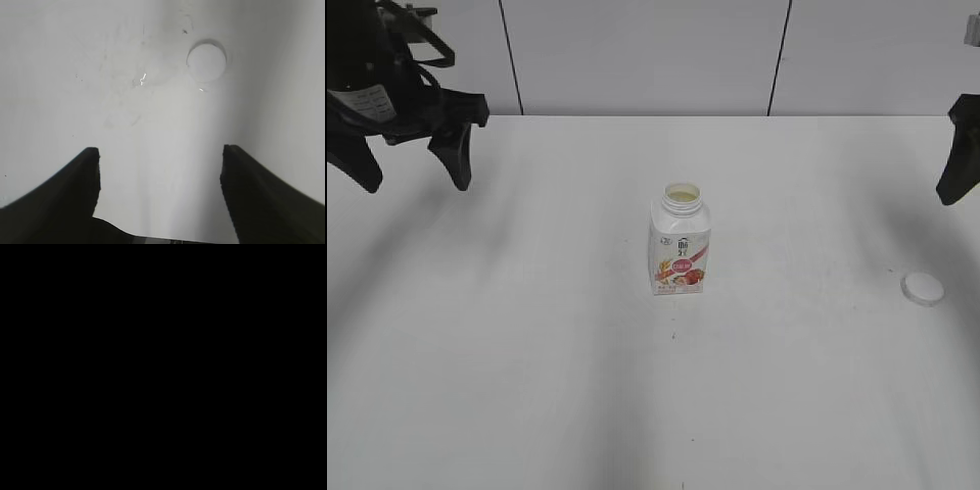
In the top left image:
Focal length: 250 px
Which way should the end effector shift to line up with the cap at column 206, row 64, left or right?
Confirmed: right.
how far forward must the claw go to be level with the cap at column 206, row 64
Close to 148 mm.
